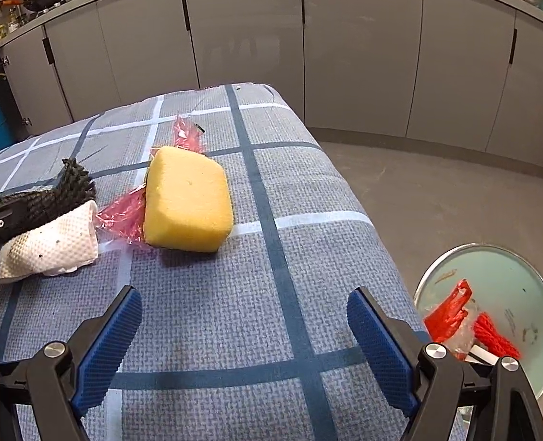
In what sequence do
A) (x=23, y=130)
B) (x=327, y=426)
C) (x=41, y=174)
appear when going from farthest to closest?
(x=23, y=130), (x=41, y=174), (x=327, y=426)

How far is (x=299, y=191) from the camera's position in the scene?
235mm

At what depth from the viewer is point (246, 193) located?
0.773 ft

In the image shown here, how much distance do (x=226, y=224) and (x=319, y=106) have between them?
102.7 cm

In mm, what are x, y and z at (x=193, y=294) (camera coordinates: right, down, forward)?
(-47, 46, 174)

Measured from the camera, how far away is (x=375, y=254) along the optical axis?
0.630 feet

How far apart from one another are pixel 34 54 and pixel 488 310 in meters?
1.959

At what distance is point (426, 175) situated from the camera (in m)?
1.045

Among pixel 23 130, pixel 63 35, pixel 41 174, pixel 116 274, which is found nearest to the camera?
pixel 116 274

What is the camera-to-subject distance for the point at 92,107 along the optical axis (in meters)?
1.229

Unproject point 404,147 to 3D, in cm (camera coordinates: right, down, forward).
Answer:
(56.3, -29.9, 112.6)

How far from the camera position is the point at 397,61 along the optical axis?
88.3 centimetres

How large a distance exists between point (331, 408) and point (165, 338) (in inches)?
3.87

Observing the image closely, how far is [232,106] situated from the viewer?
357mm

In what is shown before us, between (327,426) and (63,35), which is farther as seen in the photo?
(63,35)

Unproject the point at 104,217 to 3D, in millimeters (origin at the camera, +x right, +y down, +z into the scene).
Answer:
(-111, -2, 175)

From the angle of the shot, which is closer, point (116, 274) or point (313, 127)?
point (116, 274)

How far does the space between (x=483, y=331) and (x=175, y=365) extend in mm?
412

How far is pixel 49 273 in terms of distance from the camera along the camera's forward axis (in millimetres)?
174

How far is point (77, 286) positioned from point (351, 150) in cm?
114.4

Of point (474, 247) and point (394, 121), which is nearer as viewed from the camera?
point (474, 247)

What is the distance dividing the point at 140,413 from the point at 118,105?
1.429 m

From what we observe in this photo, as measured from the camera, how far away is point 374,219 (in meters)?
0.903
